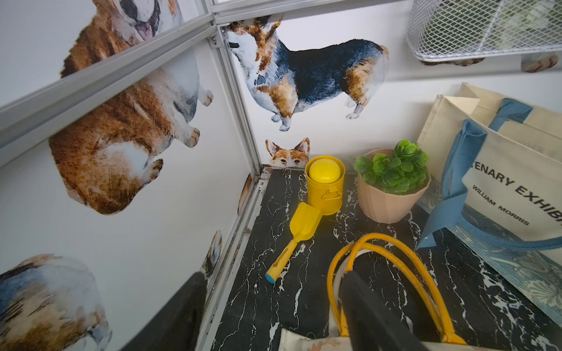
Is the spot at (413, 331) less than 0.7 m from the camera?
(A) Yes
(B) No
Answer: (A) Yes
Which of the spot at (351, 313) or the spot at (41, 182) is the shorter distance from the camera?
(A) the spot at (351, 313)
(B) the spot at (41, 182)
Answer: (A) the spot at (351, 313)
closest to cam between the spot at (52, 146) and the spot at (321, 151)?
(A) the spot at (52, 146)
(B) the spot at (321, 151)
Answer: (A) the spot at (52, 146)
Find the distance between the spot at (141, 173) and the camera.
(A) 0.499 m
(B) 0.287 m
(C) 0.867 m
Answer: (B) 0.287 m
What is the true 3D distance from the spot at (52, 146) to the spot at (351, 313)?
(A) 0.625 m
(B) 0.290 m
(C) 2.907 m
(D) 1.348 m
Answer: (B) 0.290 m
how far apart the spot at (321, 151) and the spot at (413, 331)
(A) 0.174 m
(B) 0.414 m
(C) 0.269 m
Answer: (B) 0.414 m
I'd like the distance from the camera to the spot at (272, 61).
(A) 0.460 m
(B) 1.972 m
(C) 1.214 m
(D) 0.748 m
Answer: (A) 0.460 m
